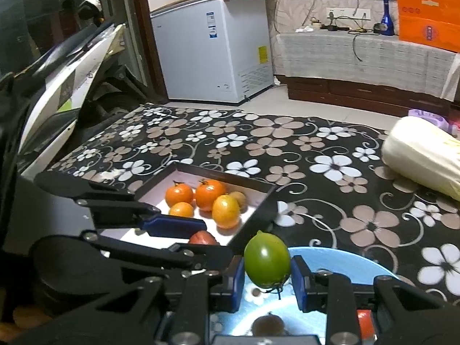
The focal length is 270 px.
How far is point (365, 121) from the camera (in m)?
1.538
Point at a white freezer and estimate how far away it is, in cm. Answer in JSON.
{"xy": [213, 65], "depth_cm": 180.6}
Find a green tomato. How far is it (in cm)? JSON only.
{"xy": [267, 263], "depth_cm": 13.8}
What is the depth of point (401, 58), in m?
1.301
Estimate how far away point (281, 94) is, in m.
2.080
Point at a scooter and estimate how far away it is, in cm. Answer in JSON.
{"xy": [62, 81], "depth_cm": 84.5}
